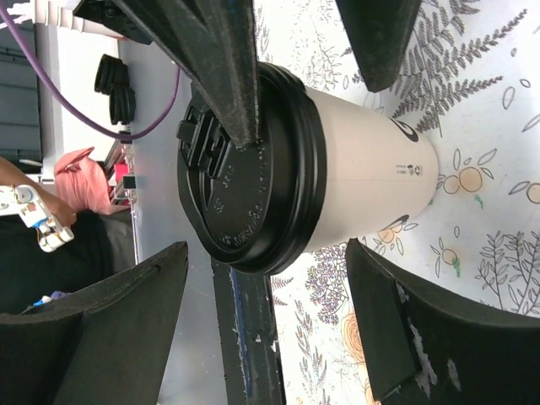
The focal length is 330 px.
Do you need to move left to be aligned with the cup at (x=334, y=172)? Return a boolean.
False
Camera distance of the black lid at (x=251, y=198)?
117 mm
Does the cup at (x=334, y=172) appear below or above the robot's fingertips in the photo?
Above
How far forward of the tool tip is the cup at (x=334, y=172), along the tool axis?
7 mm
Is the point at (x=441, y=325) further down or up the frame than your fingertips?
Down
